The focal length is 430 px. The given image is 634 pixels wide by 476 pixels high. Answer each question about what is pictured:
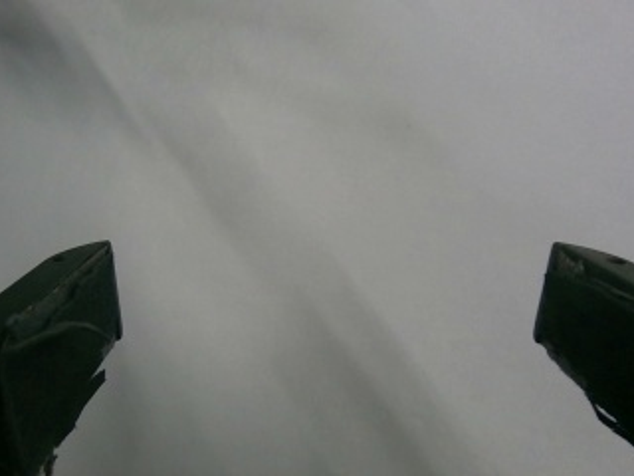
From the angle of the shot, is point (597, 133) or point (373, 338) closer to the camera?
point (373, 338)

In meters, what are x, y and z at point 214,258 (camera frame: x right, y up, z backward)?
(-0.038, -0.008, -0.159)

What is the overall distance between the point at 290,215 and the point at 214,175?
1.38 inches

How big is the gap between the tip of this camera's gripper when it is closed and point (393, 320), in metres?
0.06

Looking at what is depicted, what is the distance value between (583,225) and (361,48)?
12.1 centimetres

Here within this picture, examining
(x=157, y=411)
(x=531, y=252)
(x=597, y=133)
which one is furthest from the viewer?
(x=597, y=133)

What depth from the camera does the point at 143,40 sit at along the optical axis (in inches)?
7.71

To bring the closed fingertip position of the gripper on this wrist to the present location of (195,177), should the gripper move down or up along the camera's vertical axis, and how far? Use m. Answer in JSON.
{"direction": "up", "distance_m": 0.031}

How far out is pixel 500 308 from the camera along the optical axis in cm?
16.1

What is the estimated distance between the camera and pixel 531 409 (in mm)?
148

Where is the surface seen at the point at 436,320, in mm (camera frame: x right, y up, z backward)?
(42, -29, -157)

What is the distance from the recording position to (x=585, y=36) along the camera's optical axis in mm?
217

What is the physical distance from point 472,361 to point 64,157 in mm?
176

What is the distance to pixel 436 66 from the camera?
202mm

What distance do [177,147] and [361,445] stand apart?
132mm

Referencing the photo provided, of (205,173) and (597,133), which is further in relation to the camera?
(597,133)

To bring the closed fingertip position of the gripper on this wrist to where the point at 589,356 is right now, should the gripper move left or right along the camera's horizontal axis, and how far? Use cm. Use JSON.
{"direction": "right", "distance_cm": 4.7}

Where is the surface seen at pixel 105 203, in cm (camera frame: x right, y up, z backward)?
(-8.3, 1.4, -16.4)

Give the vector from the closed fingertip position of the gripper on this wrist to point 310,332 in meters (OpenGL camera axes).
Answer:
(-0.003, -0.027, -0.039)

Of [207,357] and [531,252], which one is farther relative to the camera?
[531,252]

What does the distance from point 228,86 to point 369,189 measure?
7.8 cm

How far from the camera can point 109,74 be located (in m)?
0.19

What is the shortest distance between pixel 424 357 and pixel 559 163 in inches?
4.05

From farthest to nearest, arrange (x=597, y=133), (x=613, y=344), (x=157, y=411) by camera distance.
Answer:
(x=597, y=133), (x=157, y=411), (x=613, y=344)

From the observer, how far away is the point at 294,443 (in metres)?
0.14

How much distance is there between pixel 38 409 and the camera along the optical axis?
0.06m

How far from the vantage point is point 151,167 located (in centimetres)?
17.1
